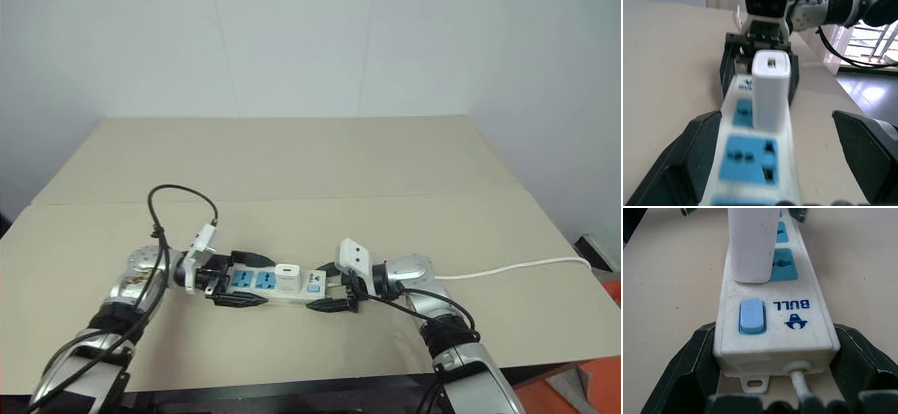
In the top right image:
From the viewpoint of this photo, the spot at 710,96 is 21 cm away.
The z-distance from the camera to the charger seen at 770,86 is 11 cm.
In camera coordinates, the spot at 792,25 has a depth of 26 cm.
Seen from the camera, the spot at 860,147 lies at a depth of 8 cm.
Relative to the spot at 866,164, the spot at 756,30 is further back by 12 cm.
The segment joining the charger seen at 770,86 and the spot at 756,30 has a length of 12 cm.
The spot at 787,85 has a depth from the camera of 11 cm.
